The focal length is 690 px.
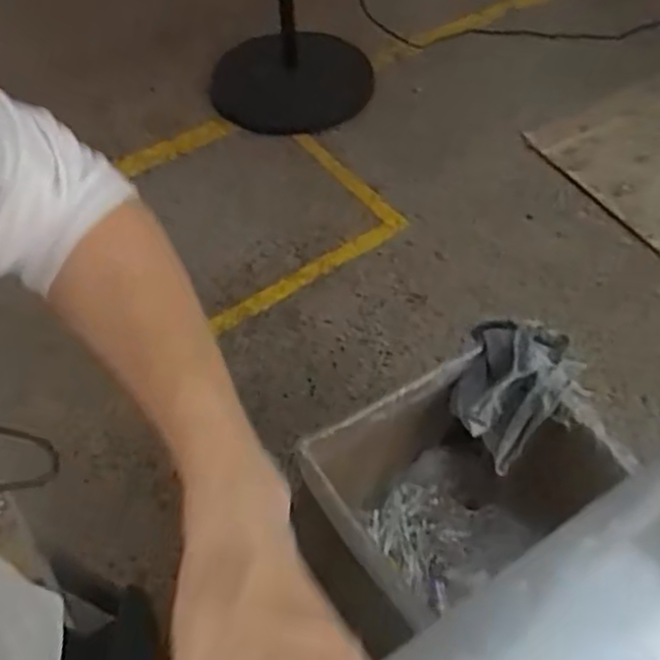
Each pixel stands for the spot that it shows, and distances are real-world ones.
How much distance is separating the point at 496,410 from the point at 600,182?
3.694ft

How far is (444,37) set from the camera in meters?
2.14

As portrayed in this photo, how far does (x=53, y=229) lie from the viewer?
1.031 feet

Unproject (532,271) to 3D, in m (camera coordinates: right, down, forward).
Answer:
(0.469, -0.137, 1.588)

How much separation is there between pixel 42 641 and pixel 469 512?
0.79m

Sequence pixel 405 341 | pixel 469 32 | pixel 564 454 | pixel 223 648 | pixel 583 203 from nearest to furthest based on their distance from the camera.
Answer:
1. pixel 223 648
2. pixel 564 454
3. pixel 405 341
4. pixel 583 203
5. pixel 469 32

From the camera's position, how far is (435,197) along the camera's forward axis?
5.794 ft

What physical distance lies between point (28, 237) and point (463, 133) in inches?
69.23

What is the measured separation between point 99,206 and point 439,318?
45.41 inches

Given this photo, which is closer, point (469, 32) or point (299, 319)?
point (299, 319)

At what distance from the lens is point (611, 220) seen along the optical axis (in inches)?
63.63

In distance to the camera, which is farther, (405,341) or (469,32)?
(469,32)

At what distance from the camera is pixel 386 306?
4.830 ft

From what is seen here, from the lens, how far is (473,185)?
1761mm

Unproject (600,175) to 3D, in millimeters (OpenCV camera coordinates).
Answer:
(720, -411, 1822)

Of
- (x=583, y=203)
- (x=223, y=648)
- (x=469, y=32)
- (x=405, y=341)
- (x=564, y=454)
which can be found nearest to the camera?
(x=223, y=648)

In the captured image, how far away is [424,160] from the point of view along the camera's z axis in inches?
73.79

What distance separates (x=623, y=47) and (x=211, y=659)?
225.4 centimetres

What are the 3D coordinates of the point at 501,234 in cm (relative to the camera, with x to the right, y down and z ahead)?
(41.1, -22.9, 163.7)

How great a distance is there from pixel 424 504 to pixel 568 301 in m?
0.68

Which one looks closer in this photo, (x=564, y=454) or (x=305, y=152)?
(x=564, y=454)

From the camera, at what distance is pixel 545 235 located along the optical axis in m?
1.61

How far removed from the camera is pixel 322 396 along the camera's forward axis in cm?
143.7
